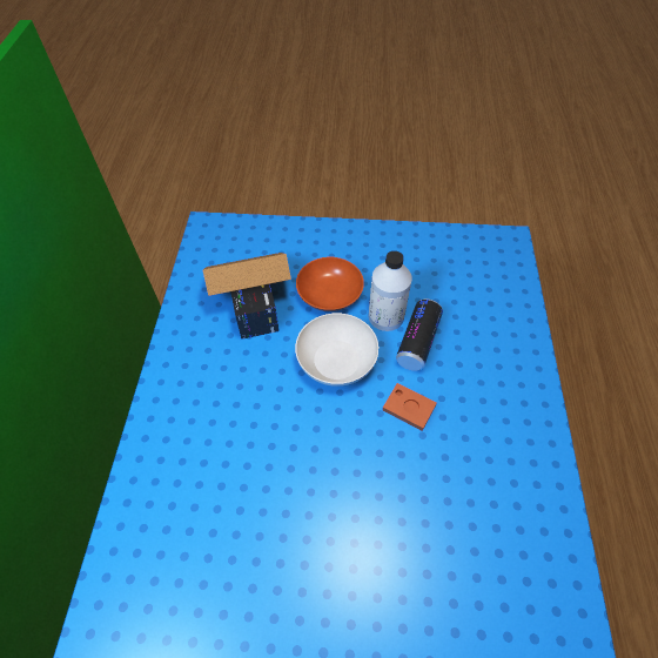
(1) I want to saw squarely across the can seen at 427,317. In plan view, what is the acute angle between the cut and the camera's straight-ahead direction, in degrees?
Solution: 68 deg
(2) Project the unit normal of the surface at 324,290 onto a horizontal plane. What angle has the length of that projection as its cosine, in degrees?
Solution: 90 deg
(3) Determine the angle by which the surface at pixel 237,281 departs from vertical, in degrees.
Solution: 45 deg
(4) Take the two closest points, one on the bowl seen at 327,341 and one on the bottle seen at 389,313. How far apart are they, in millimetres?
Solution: 31 millimeters
